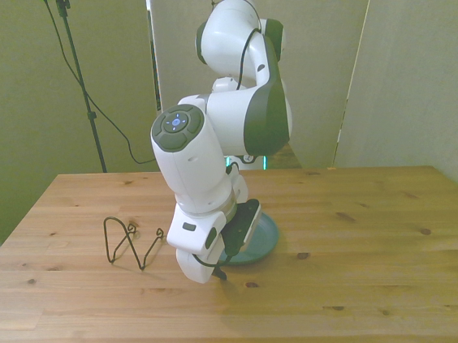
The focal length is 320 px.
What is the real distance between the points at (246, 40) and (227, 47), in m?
0.04
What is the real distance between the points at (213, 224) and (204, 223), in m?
0.01
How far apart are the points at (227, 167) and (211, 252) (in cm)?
14.6
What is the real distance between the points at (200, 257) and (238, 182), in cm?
15.6
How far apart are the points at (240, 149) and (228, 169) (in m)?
0.09
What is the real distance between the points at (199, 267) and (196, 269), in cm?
1.0
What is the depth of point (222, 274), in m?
0.59
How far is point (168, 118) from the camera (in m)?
0.40
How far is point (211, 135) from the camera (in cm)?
39.7
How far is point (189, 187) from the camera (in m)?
0.41
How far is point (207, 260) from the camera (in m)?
0.51
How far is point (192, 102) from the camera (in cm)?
44.0
